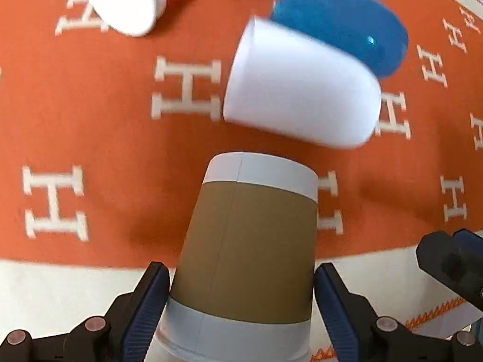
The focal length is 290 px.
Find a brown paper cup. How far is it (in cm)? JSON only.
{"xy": [250, 255], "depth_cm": 10.3}
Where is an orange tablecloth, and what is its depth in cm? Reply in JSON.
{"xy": [62, 119], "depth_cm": 16.2}
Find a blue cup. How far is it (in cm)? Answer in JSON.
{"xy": [339, 17], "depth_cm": 16.4}
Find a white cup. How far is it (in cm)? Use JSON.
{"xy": [302, 92], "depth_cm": 15.0}
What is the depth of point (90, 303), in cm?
15.5
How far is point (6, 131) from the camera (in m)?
0.150
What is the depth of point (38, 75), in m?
0.159
